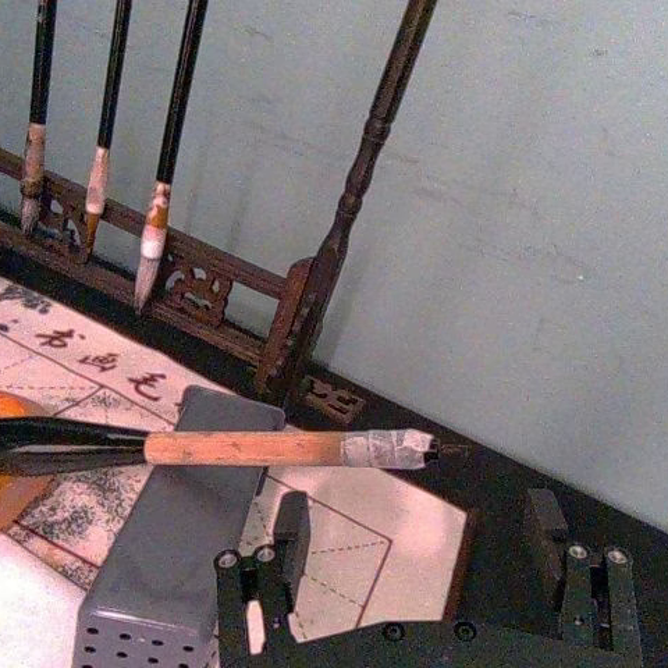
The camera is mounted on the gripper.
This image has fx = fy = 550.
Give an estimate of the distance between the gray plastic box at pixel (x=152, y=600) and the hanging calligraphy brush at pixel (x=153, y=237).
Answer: 202 millimetres
